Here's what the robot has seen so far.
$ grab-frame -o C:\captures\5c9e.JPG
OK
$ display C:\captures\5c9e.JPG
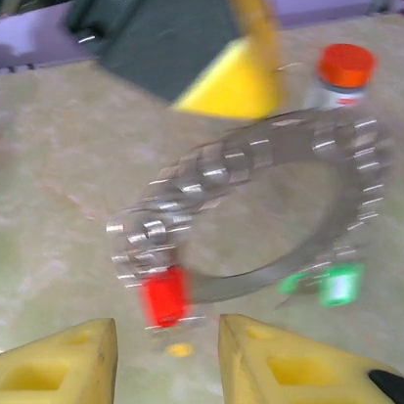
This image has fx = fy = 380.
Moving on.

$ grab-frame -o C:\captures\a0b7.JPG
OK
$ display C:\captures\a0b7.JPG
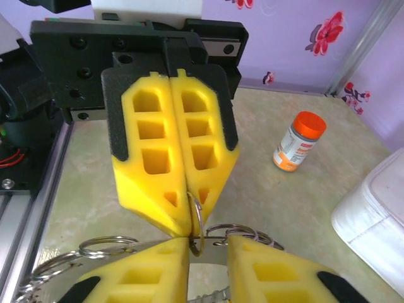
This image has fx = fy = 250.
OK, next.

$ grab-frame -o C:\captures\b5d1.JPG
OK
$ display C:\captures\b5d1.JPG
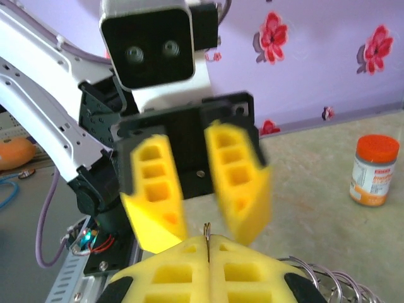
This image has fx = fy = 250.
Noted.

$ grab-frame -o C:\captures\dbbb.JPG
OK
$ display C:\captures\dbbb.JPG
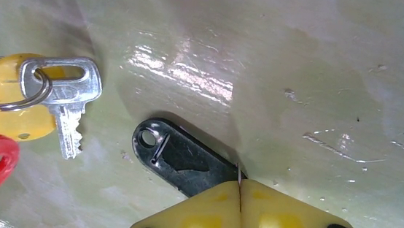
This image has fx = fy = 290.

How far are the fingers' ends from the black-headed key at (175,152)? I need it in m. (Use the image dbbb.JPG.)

About 0.028 m

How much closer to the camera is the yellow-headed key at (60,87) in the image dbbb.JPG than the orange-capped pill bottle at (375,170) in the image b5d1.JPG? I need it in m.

0.257 m

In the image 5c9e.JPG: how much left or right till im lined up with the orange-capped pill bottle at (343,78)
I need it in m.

Right by 0.171 m

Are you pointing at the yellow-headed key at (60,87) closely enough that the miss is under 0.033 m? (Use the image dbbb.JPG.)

No

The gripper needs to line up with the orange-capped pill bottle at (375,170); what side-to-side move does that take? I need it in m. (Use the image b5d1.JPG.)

Right by 0.249 m

